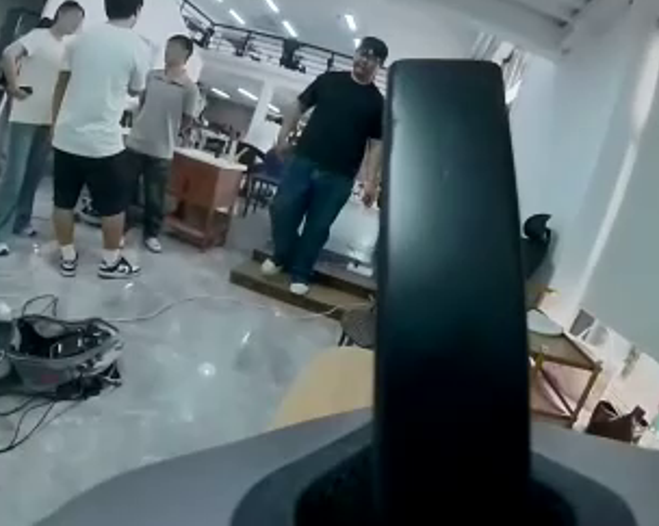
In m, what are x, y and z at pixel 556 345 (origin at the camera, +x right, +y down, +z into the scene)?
(0.833, 0.332, 1.030)

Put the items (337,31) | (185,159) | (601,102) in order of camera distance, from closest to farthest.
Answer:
(601,102), (185,159), (337,31)

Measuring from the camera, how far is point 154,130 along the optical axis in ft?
7.35

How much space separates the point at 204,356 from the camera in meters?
1.64

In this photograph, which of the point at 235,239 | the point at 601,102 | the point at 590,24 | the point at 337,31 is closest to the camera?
the point at 601,102

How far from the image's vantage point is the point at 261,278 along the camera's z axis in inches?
99.25

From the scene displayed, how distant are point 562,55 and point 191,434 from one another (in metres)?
3.63

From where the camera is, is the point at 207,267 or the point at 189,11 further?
the point at 189,11

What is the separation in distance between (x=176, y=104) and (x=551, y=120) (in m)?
2.86

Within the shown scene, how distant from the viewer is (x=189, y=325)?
184.1 cm

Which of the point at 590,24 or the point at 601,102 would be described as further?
the point at 590,24

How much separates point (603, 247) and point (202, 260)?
9.313 feet

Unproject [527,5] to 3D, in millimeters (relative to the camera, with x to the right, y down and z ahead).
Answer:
(1561, -2231, 1968)

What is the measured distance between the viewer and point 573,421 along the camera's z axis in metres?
0.91

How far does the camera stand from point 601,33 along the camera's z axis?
147.0 centimetres

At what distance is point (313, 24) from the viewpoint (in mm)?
4888

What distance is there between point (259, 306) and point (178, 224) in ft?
4.38

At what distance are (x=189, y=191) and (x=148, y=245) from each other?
56.3cm

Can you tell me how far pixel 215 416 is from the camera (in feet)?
4.24

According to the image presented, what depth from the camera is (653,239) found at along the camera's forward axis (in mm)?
1017

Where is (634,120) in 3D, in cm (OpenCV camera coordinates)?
(164.1, -80.2, 121.0)

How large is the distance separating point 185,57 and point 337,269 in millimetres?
1981

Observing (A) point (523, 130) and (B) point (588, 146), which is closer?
(B) point (588, 146)
